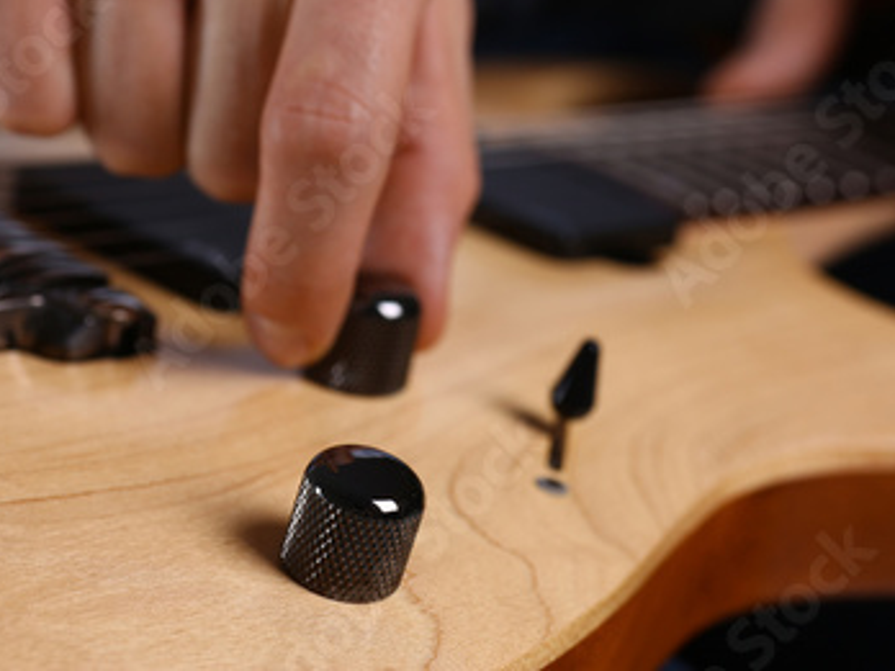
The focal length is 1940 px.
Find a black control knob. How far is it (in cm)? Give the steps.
Location: (353, 523)
Edge pixels: (327, 595), (379, 451)
Size in pixels = √((379 − 327)² + (595 − 451)²) = 153 px
Real size ≈ 2.1 cm
Distance = focal length × real size / size in pixels = 1940 × 2.1 / 153 = 26.6 cm
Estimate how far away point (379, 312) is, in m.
0.321
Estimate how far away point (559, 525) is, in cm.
29.7
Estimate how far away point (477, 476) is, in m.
0.306
